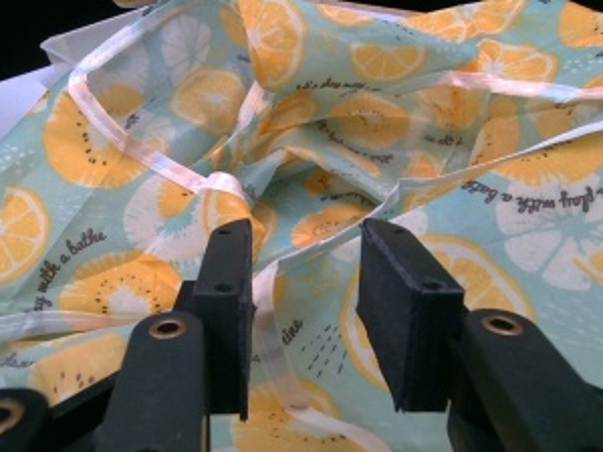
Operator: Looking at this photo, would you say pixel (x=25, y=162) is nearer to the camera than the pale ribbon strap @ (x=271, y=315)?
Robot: No.
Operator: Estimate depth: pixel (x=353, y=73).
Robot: Approximately 0.230 meters.
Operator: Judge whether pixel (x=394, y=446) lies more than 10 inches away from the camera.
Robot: No.
